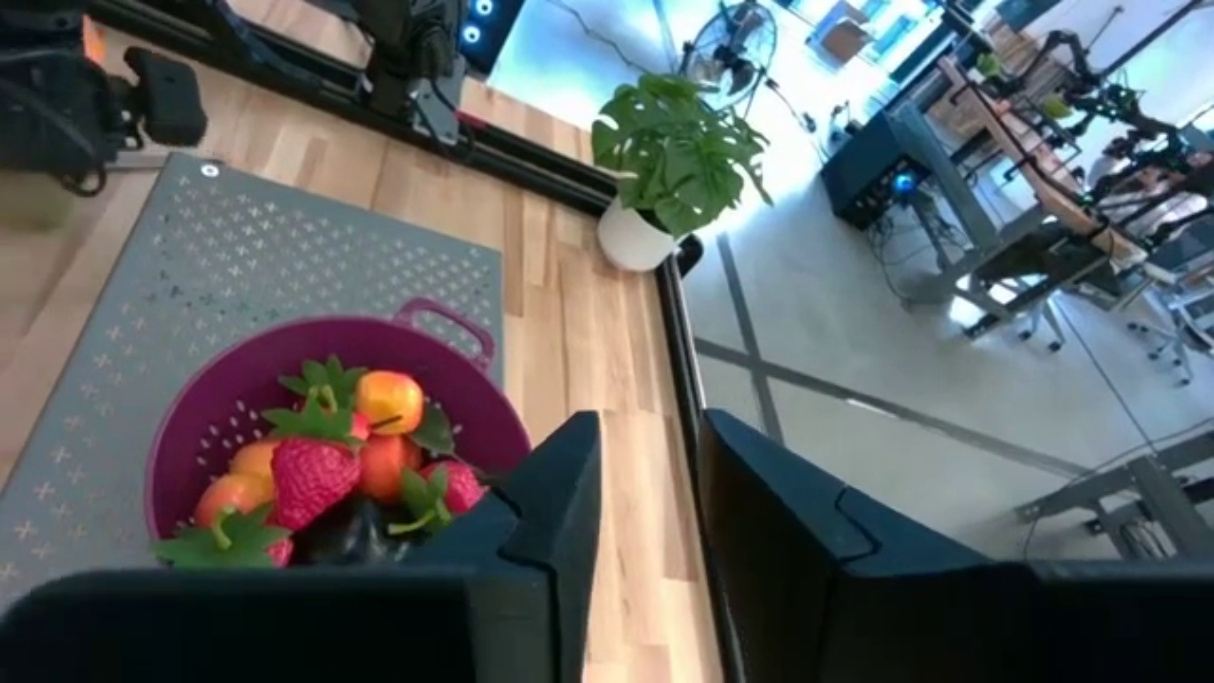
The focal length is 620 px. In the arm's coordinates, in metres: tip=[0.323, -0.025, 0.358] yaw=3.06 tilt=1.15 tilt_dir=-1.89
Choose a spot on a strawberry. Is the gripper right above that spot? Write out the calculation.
Strawberry: pixel (313, 465)
Spot straight below the gripper: below the picture
Gap right in the picture ≈ -0.054 m
Gap up in the picture ≈ 0.061 m
Picture right, in the arm's axes = (cos(yaw), sin(yaw)) = (cos(3.06), sin(3.06)) = (-0.997, 0.082)
Picture up, in the arm's axes = (-sin(yaw), cos(yaw)) = (-0.082, -0.997)
Move = gap right · picture right + gap up · picture up = -0.054 · (-0.997, 0.082) + 0.061 · (-0.082, -0.997) = (0.049, -0.065) m
New position = tip + move = (0.323, -0.025) + (0.049, -0.065) = (0.372, -0.090) m
Distance to move = √(0.049² + (-0.065)²) = 0.081 m
Lined up (within 0.02 m)? 0.081 ≥ 0.02, so no
